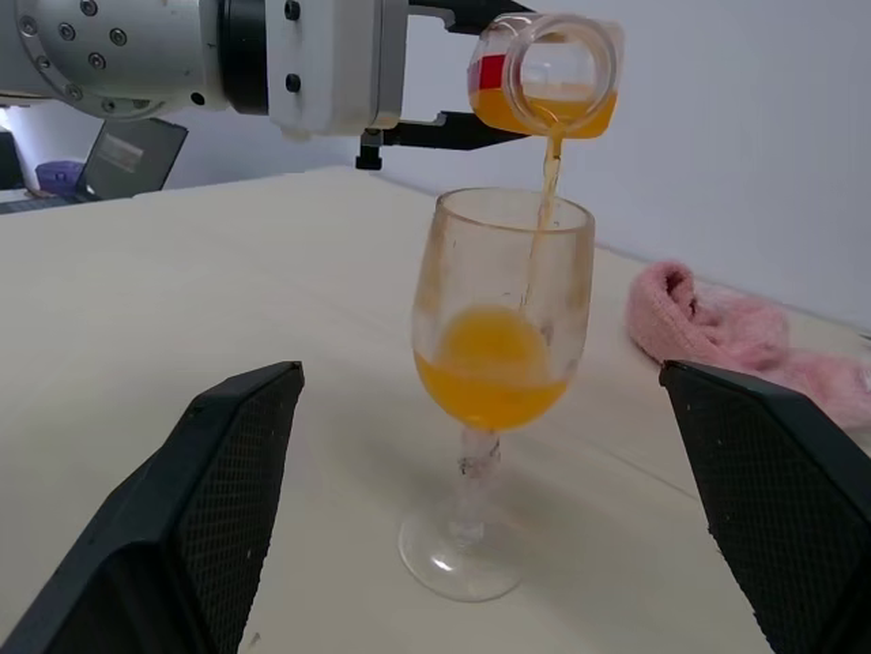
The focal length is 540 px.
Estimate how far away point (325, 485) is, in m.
0.292
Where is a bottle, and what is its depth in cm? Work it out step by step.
Location: (546, 68)
Edge pixels: (470, 67), (618, 80)
Apparent size = √((618 − 470)² + (80 − 67)²) = 149 px
Real size ≈ 5.4 cm
Distance from the camera = focal length × real size / apparent size = 540 × 5.4 / 149 = 19.6 cm
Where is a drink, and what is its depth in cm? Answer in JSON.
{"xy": [485, 375], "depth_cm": 19.7}
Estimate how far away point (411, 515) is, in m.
0.280
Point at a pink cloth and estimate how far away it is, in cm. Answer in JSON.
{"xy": [717, 327], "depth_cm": 41.8}
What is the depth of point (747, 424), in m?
0.076
